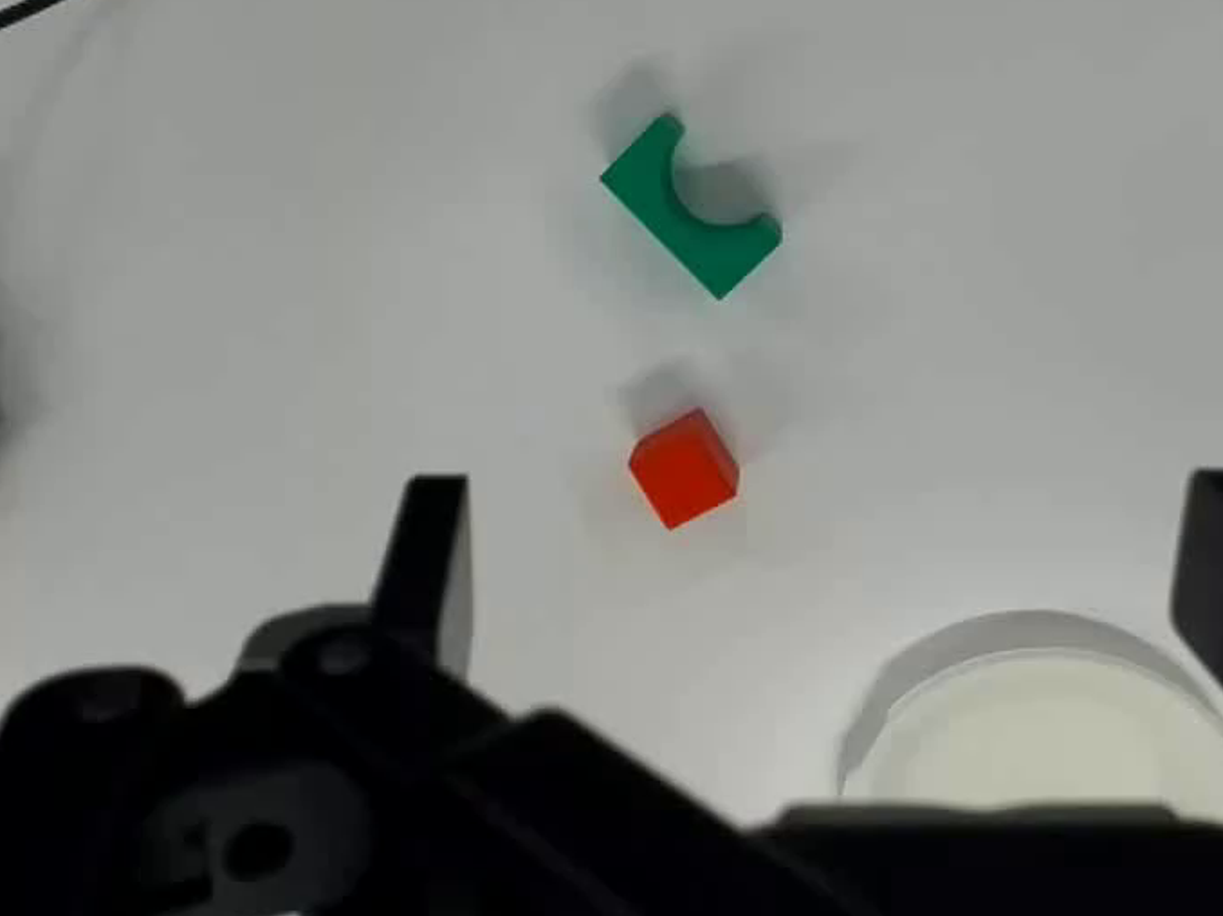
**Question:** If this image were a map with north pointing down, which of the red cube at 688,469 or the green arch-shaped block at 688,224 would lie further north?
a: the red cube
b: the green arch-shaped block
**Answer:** a

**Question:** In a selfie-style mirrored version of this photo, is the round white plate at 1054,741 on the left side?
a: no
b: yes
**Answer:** b

